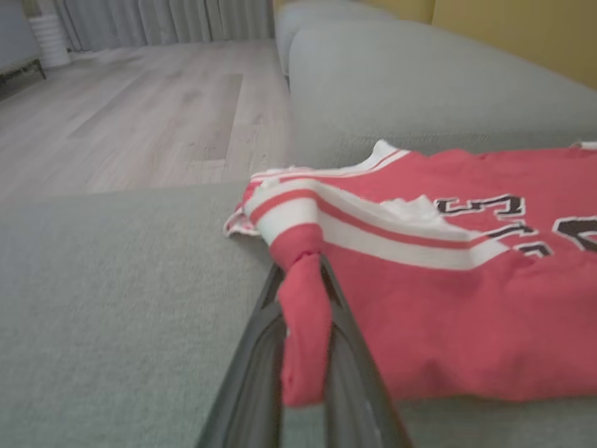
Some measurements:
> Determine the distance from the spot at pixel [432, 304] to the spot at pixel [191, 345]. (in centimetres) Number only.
11.2
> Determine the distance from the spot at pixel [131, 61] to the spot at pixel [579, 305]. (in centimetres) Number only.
303.4
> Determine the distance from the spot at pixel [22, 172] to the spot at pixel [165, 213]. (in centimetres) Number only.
123.6
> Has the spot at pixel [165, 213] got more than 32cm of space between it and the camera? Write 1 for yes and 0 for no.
0
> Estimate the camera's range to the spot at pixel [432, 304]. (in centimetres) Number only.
12.4
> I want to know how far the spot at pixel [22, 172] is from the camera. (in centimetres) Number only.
107.7
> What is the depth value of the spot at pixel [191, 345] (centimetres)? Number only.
14.3
